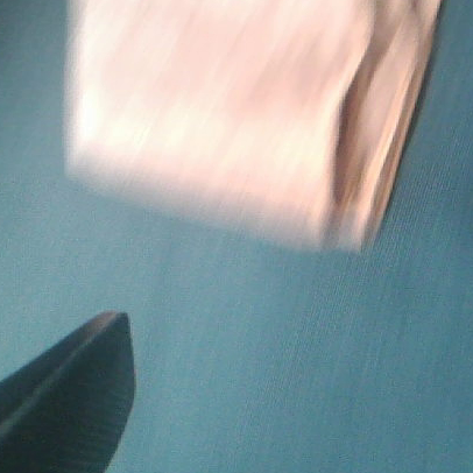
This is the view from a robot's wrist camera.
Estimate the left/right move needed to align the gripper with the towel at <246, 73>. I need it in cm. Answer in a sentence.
In the left-right direction, the towel at <246, 73> is displaced from the claw by 3.3 cm left.
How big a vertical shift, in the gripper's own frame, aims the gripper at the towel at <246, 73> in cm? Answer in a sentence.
In the wrist view, the vertical jog that puts the tool tip in line with the towel at <246, 73> is 2.8 cm up.
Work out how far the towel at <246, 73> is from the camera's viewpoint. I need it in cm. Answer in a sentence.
The distance from the camera to the towel at <246, 73> comes out to 28.7 cm.
